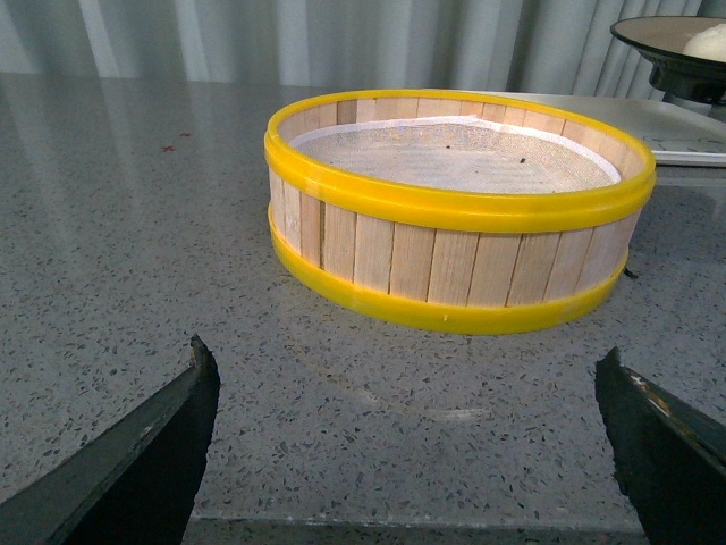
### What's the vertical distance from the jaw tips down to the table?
6.0 cm

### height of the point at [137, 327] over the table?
0.0 cm

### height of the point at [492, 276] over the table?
3.1 cm

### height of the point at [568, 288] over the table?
2.2 cm

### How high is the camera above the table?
13.2 cm

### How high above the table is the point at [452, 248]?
4.4 cm

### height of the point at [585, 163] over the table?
4.1 cm

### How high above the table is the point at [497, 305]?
1.7 cm

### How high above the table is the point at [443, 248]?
4.3 cm

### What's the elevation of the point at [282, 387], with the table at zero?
0.0 cm

